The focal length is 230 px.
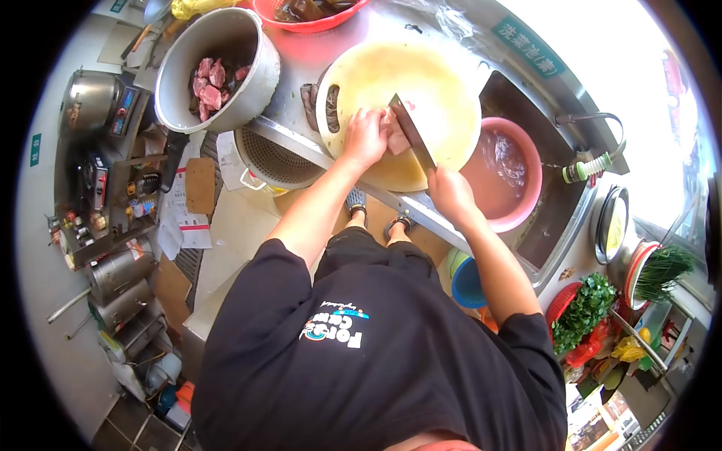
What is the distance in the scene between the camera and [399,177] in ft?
1.743

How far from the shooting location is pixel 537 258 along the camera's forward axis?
0.637 metres

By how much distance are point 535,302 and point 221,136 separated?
1596 mm

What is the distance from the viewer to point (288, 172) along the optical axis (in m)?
0.623

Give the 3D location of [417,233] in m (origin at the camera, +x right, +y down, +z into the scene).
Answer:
(0.268, 0.012, 1.262)

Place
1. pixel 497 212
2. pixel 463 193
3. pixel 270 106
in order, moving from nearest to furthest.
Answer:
1. pixel 463 193
2. pixel 270 106
3. pixel 497 212

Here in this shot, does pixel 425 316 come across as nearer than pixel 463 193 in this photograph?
Yes

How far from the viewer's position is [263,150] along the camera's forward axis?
61.4 cm

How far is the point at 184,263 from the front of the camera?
1355 millimetres

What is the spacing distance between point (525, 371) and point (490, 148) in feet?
2.082

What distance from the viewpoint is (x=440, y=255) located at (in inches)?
52.63

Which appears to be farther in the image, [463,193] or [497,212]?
[497,212]

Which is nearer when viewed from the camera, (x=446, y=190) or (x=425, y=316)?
(x=425, y=316)

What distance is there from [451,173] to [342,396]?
36.4 cm

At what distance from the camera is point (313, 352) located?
18.1cm

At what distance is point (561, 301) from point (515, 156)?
1.786 feet

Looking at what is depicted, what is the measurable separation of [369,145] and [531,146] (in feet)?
1.900

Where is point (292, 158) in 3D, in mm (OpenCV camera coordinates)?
(-231, -221, 658)

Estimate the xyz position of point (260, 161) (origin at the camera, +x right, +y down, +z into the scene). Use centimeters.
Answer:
(-30.9, -20.2, 59.7)

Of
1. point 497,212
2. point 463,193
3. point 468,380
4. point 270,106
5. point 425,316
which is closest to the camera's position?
point 468,380

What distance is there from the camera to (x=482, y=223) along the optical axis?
345 millimetres

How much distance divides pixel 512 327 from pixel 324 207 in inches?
13.72

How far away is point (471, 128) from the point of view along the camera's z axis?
0.462 metres
